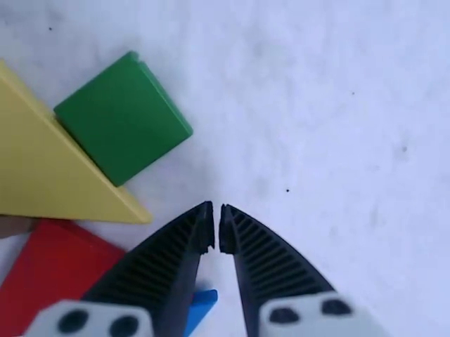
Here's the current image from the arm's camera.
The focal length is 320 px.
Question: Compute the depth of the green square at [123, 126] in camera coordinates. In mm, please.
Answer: ~114mm

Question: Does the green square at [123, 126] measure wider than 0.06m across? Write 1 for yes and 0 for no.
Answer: 0

